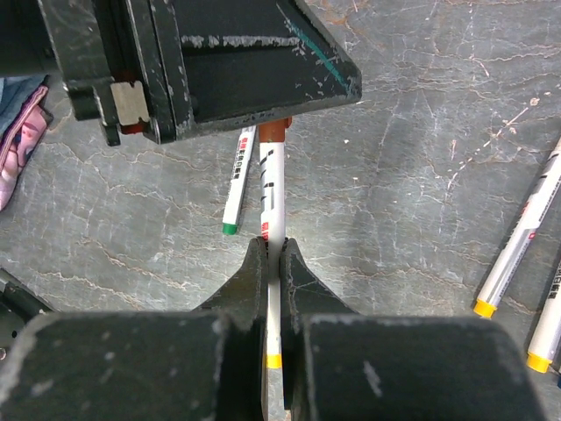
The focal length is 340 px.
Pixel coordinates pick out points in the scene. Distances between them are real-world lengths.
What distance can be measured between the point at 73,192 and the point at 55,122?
0.235 ft

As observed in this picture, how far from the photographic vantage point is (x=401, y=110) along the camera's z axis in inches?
8.65

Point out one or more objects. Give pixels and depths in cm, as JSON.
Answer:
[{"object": "pen barrel", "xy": [271, 193], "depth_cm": 13.6}]

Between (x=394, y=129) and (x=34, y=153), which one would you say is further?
(x=34, y=153)

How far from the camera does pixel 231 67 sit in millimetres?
107

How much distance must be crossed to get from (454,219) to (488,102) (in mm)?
74

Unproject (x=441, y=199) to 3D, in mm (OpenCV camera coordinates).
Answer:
(98, -7, 207)

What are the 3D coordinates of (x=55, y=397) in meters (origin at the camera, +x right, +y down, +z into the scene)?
(-0.020, 0.016, 0.030)

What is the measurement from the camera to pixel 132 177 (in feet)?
0.912

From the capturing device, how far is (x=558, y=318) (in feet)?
0.573

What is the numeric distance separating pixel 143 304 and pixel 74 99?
0.219m

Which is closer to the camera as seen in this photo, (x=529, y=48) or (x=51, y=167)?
(x=529, y=48)

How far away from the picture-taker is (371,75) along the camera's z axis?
22.8 cm

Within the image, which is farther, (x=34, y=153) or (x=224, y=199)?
(x=34, y=153)

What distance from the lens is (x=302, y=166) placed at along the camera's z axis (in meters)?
0.236

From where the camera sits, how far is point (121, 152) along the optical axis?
284mm

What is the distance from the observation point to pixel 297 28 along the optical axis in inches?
4.58

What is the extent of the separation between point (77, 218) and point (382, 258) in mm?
252
